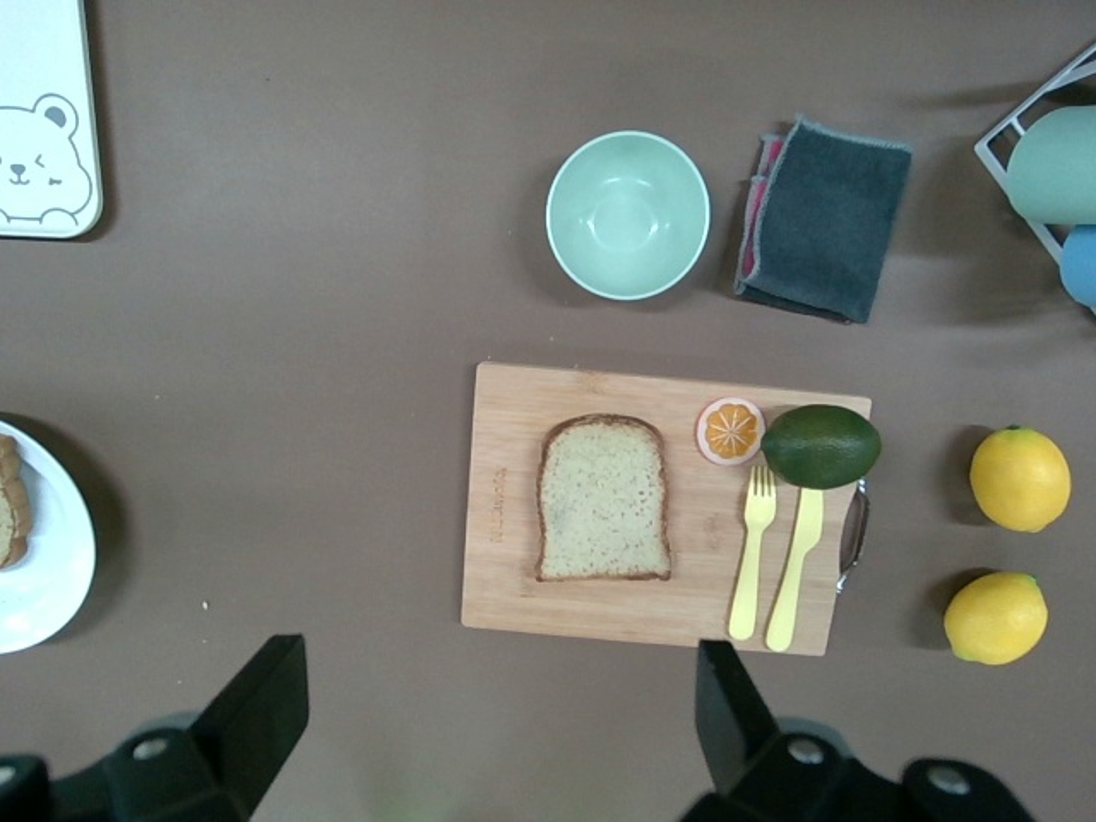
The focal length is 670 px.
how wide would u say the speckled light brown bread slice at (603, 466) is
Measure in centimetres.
About 11.0cm across.
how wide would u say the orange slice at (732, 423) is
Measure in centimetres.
About 5.7cm across.
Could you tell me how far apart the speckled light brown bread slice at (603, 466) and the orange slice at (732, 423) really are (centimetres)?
It's about 11.3cm.
